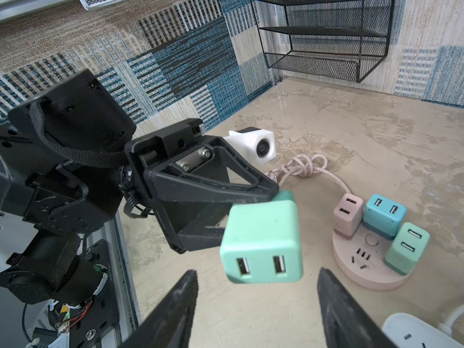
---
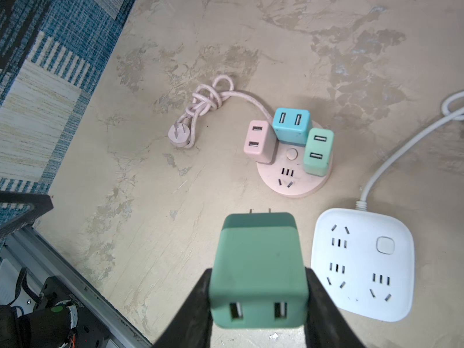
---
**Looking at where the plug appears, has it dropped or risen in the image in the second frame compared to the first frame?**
risen

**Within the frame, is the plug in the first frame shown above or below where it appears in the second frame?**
below

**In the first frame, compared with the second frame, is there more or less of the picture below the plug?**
less

